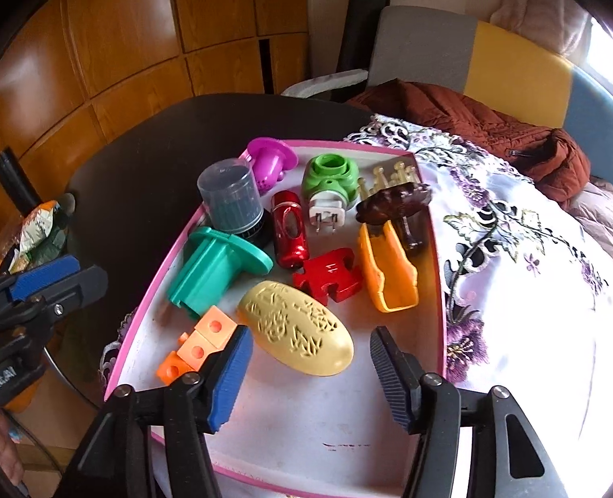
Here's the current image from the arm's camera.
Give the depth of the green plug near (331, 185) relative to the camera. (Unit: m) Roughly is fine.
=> 0.20 m
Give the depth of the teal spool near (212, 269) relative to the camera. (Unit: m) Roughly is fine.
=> 0.15 m
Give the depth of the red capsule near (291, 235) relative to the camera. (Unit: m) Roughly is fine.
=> 0.18 m
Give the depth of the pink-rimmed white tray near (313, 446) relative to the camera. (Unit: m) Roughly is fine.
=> 0.11 m
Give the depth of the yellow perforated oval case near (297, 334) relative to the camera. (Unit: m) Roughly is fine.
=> 0.12 m
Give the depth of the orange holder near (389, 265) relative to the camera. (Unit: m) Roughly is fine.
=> 0.16 m
